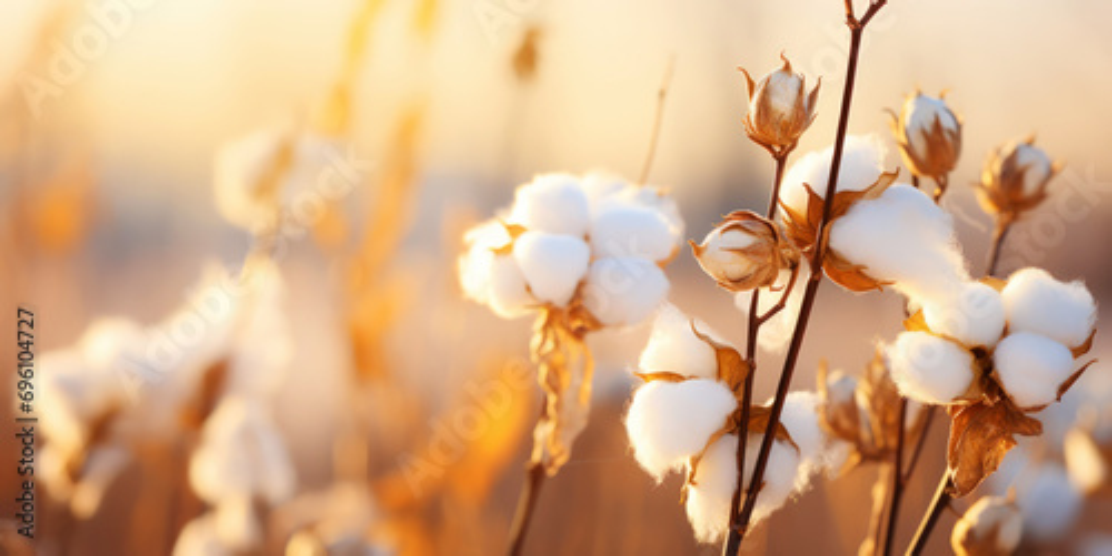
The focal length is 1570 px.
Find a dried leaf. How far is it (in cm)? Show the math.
Pixel: (984, 441)
Edges: (952, 481), (1013, 405)
Size in pixels = √((1013 - 952)² + (481 - 405)²) = 97 px
Actual size ≈ 3.1 cm
Distance from the camera = focal length × actual size / size in pixels = 1570 × 3.1 / 97 = 50.2 cm
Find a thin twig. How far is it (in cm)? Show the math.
Pixel: (657, 121)
Edges: (643, 183), (672, 56)
Size in pixels = √((672 - 643)² + (183 - 56)²) = 130 px
Actual size ≈ 4.9 cm
Distance from the camera = focal length × actual size / size in pixels = 1570 × 4.9 / 130 = 59.2 cm
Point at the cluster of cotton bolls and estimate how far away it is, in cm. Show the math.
Pixel: (710, 430)
Edges: (641, 354), (788, 499)
Size in pixels = √((788 - 641)² + (499 - 354)²) = 206 px
Actual size ≈ 6.7 cm
Distance from the camera = focal length × actual size / size in pixels = 1570 × 6.7 / 206 = 51.1 cm
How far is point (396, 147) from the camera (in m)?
0.715
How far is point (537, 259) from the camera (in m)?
0.591
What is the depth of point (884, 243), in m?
0.473
